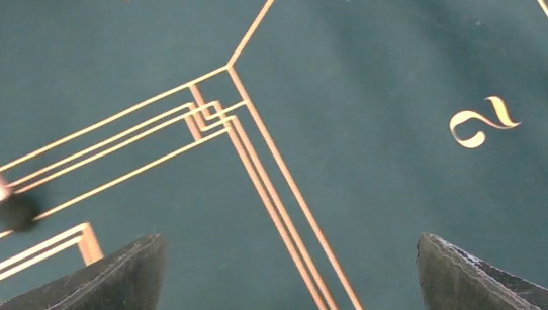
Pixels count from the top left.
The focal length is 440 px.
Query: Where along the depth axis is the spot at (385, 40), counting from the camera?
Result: approx. 30.0 centimetres
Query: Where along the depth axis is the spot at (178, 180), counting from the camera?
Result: approx. 27.2 centimetres
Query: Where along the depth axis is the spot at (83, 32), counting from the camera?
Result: approx. 30.8 centimetres
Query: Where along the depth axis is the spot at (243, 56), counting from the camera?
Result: approx. 29.9 centimetres
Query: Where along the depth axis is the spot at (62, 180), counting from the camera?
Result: approx. 27.4 centimetres
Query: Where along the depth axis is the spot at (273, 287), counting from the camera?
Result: approx. 24.9 centimetres
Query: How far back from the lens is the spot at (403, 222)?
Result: approx. 26.1 centimetres
